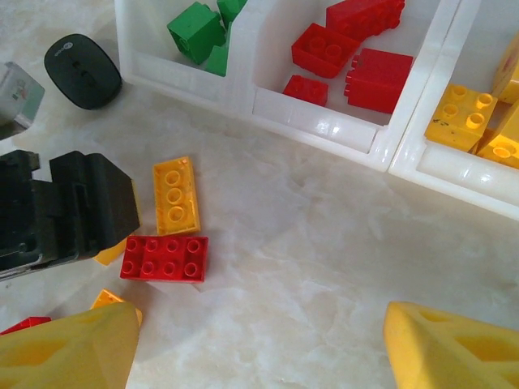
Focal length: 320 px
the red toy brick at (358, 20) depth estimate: 26.1 cm
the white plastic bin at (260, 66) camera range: 23.3 cm
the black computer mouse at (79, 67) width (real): 5.7 cm
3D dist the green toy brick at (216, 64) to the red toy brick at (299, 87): 7.4 cm
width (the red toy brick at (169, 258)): 3.2 cm
